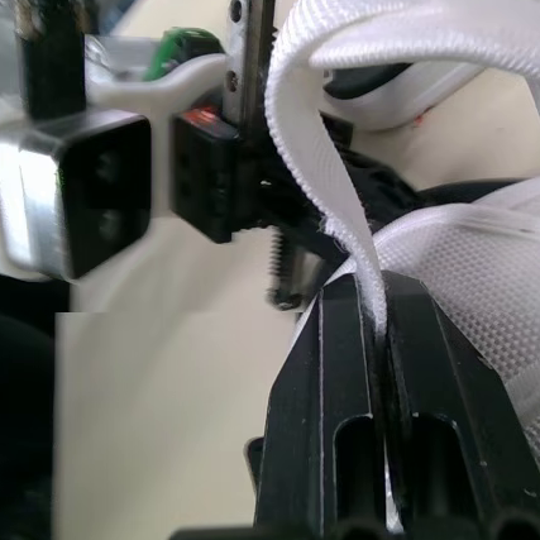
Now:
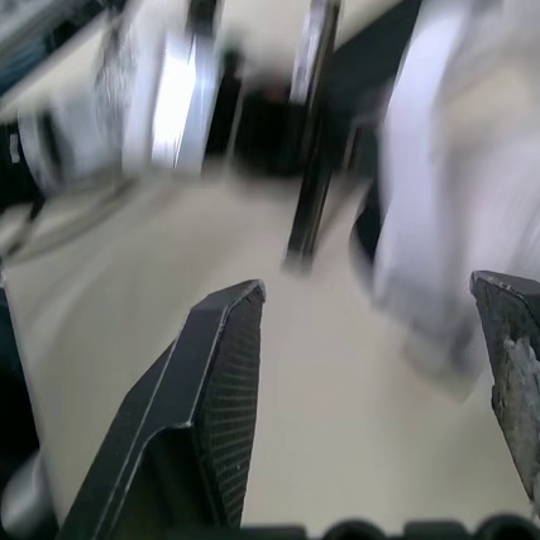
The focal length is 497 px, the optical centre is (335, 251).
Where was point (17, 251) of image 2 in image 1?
hidden
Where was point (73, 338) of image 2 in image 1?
[89, 333]
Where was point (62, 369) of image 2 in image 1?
[76, 366]
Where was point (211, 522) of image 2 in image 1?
on the gripper
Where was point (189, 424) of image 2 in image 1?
on the gripper
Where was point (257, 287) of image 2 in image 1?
on the gripper
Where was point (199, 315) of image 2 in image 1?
on the gripper
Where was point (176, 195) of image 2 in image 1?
hidden
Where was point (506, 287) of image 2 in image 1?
on the gripper
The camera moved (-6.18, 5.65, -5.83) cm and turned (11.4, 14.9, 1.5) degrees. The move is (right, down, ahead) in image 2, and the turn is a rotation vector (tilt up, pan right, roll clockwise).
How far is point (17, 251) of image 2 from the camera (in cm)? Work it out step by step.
Match in image 1: hidden, so can't triangulate
Estimated depth ≈ 37.3 cm
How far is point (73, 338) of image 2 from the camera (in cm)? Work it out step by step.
Match in image 1: (89, 333)
Lens distortion: small
With the camera's turn undone = (89, 333) rotated by (-11.4, -14.9, -1.5) degrees = (-121, 479)
Disparity in x = -121 - 73 = -194 px
Pixels from centre = -121 - 335 = -456 px
Depth = (focal length · move right - pixels from centre · move ahead) / disparity = (497 · (-6.18) - (-456) · (-5.83)) / (-194) = (-3071.46 - 2658.48) / (-194) = -5729.94 / (-194) = 29.5 cm
